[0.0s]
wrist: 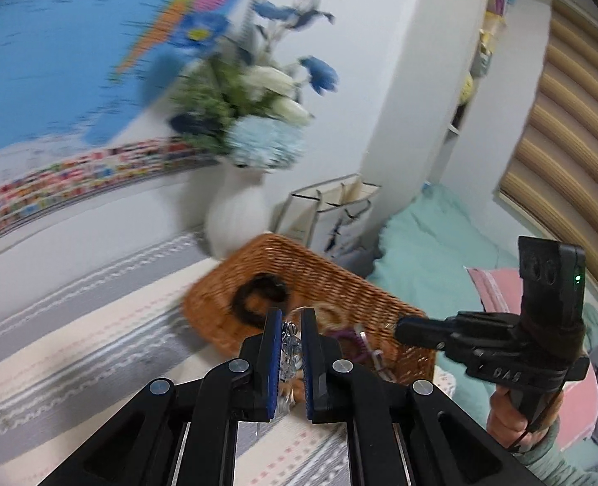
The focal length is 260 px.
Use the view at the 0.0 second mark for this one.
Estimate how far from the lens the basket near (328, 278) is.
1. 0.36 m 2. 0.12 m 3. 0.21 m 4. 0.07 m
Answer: 1
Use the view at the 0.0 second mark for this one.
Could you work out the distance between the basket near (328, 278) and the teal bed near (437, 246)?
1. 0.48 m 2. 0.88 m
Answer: 1
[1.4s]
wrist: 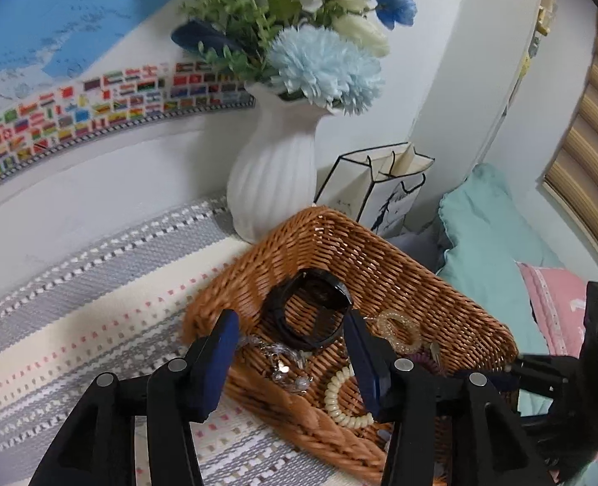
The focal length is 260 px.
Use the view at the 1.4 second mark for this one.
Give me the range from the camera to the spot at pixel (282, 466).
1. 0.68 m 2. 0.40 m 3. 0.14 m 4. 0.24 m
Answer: 3
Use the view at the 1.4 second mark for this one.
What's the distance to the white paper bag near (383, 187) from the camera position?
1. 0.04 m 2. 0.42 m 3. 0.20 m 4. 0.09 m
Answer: 2
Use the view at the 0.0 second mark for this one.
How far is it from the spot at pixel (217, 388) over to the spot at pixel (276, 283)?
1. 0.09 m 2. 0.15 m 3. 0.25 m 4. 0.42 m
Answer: 3
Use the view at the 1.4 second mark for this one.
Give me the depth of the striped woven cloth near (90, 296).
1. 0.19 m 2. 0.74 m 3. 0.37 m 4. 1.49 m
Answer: 1
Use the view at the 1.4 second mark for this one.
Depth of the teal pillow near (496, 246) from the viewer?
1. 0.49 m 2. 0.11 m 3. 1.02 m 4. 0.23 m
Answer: 1
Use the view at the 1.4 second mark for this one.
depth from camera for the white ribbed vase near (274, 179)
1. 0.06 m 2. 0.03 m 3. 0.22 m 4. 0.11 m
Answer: 3
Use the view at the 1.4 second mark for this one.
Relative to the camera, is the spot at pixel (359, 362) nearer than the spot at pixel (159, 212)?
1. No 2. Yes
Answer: 2
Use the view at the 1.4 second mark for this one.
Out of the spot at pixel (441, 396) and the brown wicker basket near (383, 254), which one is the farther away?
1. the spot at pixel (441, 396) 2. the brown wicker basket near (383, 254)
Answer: 2
